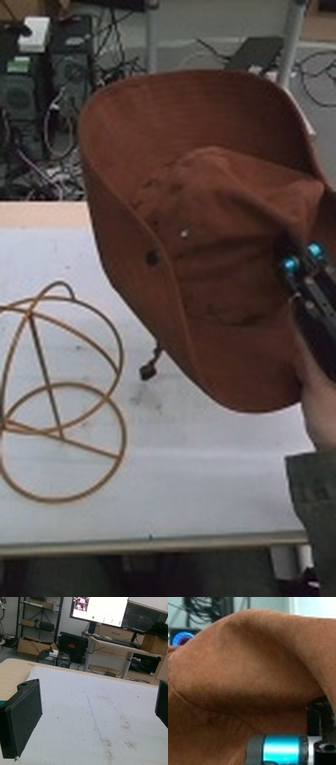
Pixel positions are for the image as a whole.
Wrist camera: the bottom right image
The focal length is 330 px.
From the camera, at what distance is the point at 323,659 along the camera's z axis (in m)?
0.107

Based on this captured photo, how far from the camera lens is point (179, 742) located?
14.1 centimetres

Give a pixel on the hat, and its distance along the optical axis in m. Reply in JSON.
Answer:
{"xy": [232, 681], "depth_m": 0.129}

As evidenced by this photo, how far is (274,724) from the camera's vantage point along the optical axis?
13.9 centimetres

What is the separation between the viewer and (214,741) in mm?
141
